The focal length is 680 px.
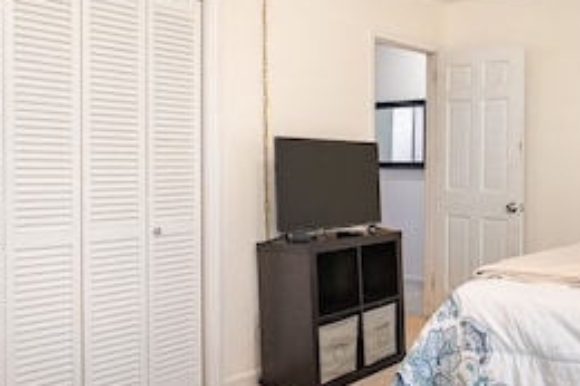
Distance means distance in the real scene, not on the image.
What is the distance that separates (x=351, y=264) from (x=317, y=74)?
1.18m

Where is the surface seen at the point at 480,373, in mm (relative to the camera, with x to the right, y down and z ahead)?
(607, 574, 2064)

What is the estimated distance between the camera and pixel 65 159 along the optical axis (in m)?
3.20

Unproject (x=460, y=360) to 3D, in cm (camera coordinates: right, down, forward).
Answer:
(56, 54, 212)

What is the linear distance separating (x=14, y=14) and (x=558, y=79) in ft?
10.7

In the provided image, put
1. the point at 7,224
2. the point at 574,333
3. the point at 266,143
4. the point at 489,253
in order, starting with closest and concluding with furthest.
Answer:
the point at 574,333, the point at 7,224, the point at 266,143, the point at 489,253

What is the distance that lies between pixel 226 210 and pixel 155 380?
907mm

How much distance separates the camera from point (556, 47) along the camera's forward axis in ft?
14.6

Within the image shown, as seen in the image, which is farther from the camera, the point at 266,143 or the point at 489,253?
the point at 489,253

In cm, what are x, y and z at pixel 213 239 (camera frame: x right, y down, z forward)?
(-36, 24, 368)

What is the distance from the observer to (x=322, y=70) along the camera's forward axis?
13.9 ft

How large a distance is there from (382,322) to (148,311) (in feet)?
4.28

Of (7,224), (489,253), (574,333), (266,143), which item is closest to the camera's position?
(574,333)

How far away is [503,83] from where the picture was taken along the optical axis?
4.61 meters

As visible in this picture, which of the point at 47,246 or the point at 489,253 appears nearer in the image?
the point at 47,246

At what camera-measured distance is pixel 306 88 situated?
4139mm

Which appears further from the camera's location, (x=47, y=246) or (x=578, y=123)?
(x=578, y=123)

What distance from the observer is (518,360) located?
78.5 inches

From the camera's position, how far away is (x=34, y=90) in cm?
309

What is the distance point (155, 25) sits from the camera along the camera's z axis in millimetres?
3482

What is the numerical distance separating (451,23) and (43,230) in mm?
3346

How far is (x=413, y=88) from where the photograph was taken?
19.9ft

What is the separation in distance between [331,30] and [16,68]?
1.90 metres
